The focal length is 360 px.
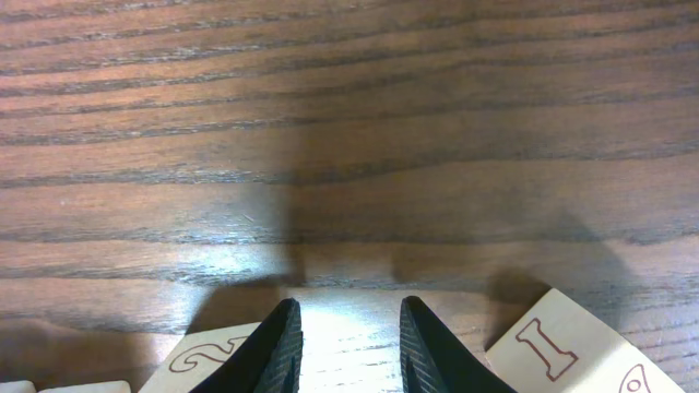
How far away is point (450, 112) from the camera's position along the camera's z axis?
0.331ft

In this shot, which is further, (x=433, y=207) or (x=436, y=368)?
(x=433, y=207)

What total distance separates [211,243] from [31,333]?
0.213 feet

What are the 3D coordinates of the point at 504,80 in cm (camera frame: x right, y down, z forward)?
(4.5, -3.2, 10.0)

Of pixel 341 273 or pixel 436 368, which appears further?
pixel 341 273

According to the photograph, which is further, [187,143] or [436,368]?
[187,143]

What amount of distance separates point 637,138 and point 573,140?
0.019 m

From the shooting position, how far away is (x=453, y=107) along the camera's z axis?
10.1cm

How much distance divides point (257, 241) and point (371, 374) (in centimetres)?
5.6

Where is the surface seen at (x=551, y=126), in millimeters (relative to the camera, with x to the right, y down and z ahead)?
(59, -20, 102)

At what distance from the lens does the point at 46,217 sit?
0.104m

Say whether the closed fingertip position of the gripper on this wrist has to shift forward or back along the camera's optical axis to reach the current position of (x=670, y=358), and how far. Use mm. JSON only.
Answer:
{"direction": "forward", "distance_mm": 18}

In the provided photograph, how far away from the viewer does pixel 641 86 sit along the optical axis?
0.329 feet

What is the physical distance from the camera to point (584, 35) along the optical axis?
0.098 metres

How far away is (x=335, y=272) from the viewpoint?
10.7 cm

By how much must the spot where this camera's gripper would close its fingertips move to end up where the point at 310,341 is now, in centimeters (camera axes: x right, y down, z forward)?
(-1.1, 1.1, 1.6)

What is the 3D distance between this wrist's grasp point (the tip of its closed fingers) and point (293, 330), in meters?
0.015

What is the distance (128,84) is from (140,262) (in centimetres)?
5.2

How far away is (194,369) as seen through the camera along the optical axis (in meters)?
0.091

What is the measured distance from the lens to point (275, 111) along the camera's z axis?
10.0 centimetres

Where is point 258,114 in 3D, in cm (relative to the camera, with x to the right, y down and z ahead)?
(-2.5, -2.3, 10.0)

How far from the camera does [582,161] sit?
0.103m

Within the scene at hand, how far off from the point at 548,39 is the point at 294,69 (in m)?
0.072

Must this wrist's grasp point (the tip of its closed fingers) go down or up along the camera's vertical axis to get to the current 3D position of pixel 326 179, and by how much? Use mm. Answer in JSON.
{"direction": "up", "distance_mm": 39}
